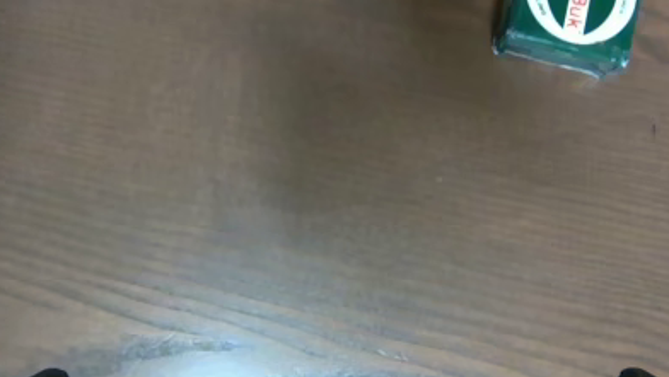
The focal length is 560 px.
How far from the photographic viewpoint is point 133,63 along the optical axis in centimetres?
28.7

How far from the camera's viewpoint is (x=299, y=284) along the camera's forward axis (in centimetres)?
27.8

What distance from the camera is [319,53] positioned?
0.290m

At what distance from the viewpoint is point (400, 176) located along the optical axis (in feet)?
0.933

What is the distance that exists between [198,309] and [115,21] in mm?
155

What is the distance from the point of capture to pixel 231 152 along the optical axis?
284mm

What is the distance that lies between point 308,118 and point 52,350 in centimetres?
17.3

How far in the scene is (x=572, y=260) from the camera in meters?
0.282

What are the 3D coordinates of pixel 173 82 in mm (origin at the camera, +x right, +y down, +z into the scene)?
(-83, -54, 287)

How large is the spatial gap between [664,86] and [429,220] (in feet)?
0.477

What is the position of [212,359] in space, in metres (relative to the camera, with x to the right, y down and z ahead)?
(-0.061, 0.085, 0.273)

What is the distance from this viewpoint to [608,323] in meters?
0.279

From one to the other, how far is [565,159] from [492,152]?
0.127 ft

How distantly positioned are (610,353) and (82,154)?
0.941 feet

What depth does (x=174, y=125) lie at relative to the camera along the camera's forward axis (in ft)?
0.933

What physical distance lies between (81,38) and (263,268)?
0.152m

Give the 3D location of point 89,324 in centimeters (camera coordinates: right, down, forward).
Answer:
(-12.2, 6.8, 27.4)

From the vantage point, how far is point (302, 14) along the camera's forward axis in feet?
0.957
